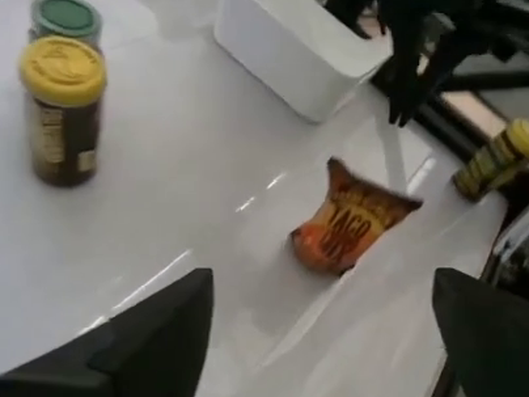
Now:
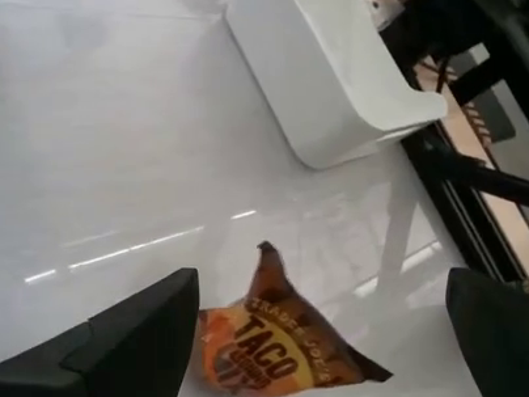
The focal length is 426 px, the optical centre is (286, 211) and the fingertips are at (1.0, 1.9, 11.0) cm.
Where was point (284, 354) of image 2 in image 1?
[361, 219]
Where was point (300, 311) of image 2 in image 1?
[362, 189]
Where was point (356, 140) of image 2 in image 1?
[343, 91]
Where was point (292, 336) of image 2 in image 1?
[362, 206]
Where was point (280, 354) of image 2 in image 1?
[359, 220]
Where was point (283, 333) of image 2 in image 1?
[357, 207]
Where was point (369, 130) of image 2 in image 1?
[349, 80]
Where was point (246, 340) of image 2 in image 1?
[337, 221]
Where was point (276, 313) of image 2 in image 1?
[349, 197]
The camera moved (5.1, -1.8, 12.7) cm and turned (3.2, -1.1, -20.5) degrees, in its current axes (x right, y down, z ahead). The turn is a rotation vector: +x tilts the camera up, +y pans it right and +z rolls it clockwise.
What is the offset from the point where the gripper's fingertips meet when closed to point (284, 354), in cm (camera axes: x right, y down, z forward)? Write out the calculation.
Same point in image 1: (361, 219)
Lens distortion: small
Corrected for the turn = (361, 219) rotated by (-3.2, 1.1, 20.5) degrees = (358, 270)
Parallax in y = 270 − 354 = -84 px
Pixels from centre = 270 − 211 = 59 px
Depth = (focal length × move down − pixels from centre × move ahead) / parallax = (426 × (-1.8) − 59 × 12.7) / (-84) = (-766.8 − 749.3) / (-84) = -1516.1 / (-84) = 18.0 cm
Right of the camera = (x − centre x) × depth / focal length = (284 − 286) × 18.0 / 426 = -0.1 cm
Down from the camera = (y − centre y) × depth / focal length = (354 − 211) × 18.0 / 426 = 6.0 cm
From the fingertips = (right, down, depth) − fingertips = (-0.1, 6.0, 18.0) − (1.0, 1.9, 11.0) = (-1.1, 4.1, 7.0) cm
Is that point where the fingertips would close? no
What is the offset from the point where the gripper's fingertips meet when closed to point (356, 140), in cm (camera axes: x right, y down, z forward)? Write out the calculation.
Same point in image 1: (343, 91)
Lens distortion: small
Corrected for the turn = (343, 91) rotated by (-3.2, 1.1, 20.5) degrees = (384, 144)
Parallax in x = 384 − 356 = 28 px
Pixels from centre = 384 − 286 = 98 px
Depth = (focal length × move right − pixels from centre × move ahead) / parallax = (426 × 5.1 − 98 × 12.7) / 28 = (2172.6 − 1244.6) / 28 = 928 / 28 = 33.1 cm
Right of the camera = (x − centre x) × depth / focal length = (356 − 286) × 33.1 / 426 = 5.4 cm
Down from the camera = (y − centre y) × depth / focal length = (140 − 211) × 33.1 / 426 = -5.5 cm
From the fingertips = (right, down, depth) − fingertips = (5.4, -5.5, 33.1) − (1.0, 1.9, 11.0) = (4.4, -7.4, 22.1) cm
Is that point where the fingertips would close? no
